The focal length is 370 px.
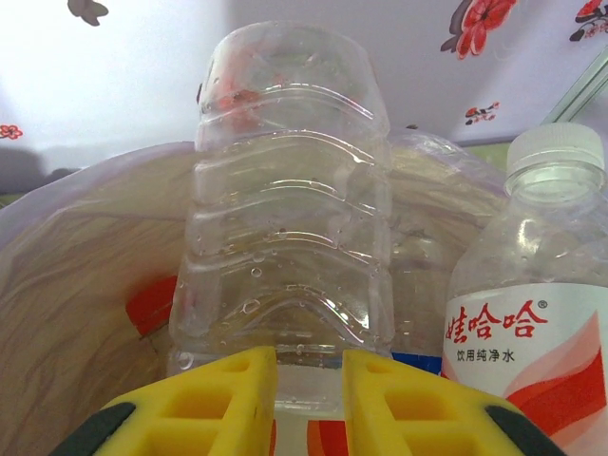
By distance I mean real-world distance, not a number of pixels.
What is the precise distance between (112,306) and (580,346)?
18.0 centimetres

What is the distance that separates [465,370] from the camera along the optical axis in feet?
0.362

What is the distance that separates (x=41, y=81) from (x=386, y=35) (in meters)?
0.391

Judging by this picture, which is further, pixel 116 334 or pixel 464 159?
pixel 116 334

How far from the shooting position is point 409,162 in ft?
0.512

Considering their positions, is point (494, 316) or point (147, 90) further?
point (147, 90)

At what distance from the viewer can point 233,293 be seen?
13.2 cm

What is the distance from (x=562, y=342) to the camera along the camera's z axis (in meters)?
0.093

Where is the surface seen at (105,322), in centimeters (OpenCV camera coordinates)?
(-9.3, 4.5, 17.5)

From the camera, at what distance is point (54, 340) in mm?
157

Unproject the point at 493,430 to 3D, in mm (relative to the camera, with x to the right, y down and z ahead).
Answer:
(27, 29, 53)

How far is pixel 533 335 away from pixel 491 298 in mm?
15

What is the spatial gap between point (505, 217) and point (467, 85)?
0.517m

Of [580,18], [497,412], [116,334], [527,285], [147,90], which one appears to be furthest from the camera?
[580,18]

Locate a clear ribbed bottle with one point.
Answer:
[286,238]

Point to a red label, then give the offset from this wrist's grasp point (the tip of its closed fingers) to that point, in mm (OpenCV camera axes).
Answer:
[541,314], offset (61, -7, 2)

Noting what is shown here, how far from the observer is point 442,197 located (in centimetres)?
15.7

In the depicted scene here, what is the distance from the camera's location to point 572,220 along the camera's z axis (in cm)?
11.9

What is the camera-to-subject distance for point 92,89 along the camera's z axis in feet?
1.333

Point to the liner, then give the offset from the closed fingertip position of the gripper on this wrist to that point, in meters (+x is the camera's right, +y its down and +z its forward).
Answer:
(77,257), offset (-0.089, -0.018, 0.049)
